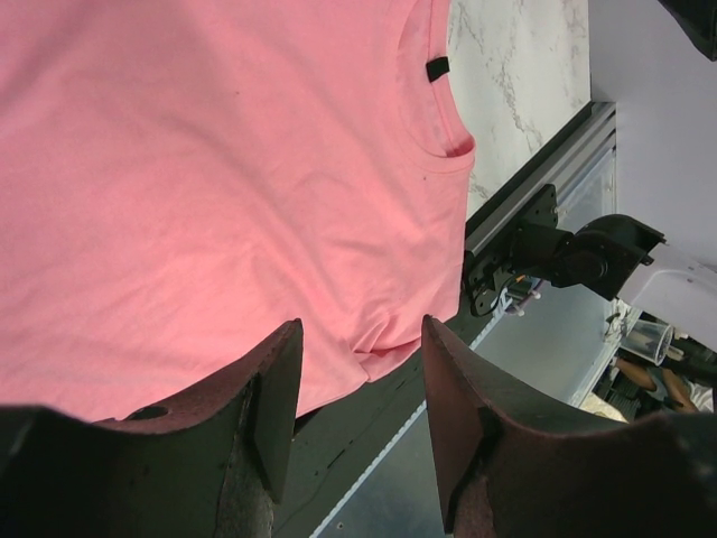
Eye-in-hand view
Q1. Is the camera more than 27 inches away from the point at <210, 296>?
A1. no

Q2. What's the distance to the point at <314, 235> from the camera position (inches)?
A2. 13.4

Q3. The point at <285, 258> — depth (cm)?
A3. 32.8

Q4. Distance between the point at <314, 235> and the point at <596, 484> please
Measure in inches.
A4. 12.1

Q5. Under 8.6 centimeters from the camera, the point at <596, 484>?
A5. yes

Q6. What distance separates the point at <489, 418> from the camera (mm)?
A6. 71

